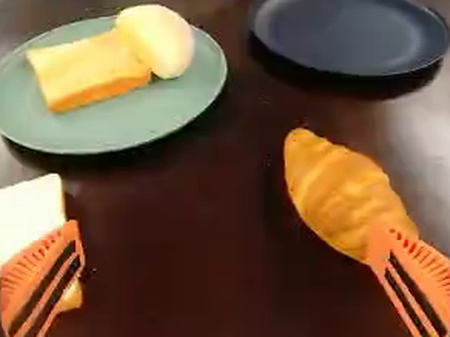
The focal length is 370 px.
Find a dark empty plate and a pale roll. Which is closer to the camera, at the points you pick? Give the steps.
Dark empty plate: at (350, 28), depth ≈ 49.9 cm
Pale roll: at (157, 40), depth ≈ 38.9 cm
Compare the depths: 38.9 < 49.9
Closer: pale roll
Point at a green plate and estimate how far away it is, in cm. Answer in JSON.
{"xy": [80, 133], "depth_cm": 35.5}
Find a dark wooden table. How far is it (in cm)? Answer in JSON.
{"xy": [181, 311], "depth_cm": 24.5}
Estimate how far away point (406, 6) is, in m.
0.527
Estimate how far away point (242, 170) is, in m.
0.332
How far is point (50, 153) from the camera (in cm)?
34.4
